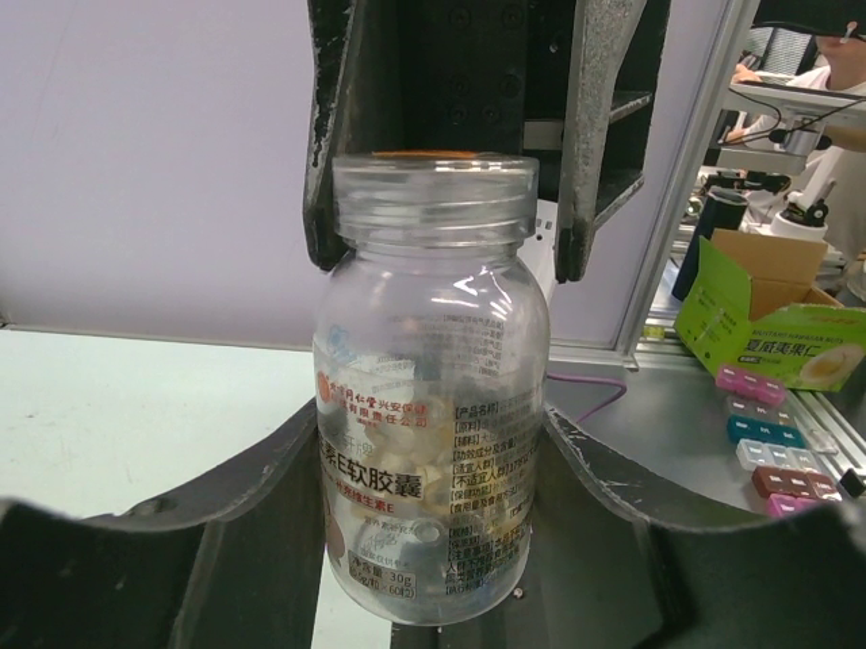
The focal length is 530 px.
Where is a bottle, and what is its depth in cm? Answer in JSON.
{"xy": [430, 341], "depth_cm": 10.1}
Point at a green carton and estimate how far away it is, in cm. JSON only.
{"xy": [744, 294], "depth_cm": 75.5}
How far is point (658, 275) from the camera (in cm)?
81.2
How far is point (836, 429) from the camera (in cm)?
76.6
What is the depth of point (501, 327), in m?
0.105
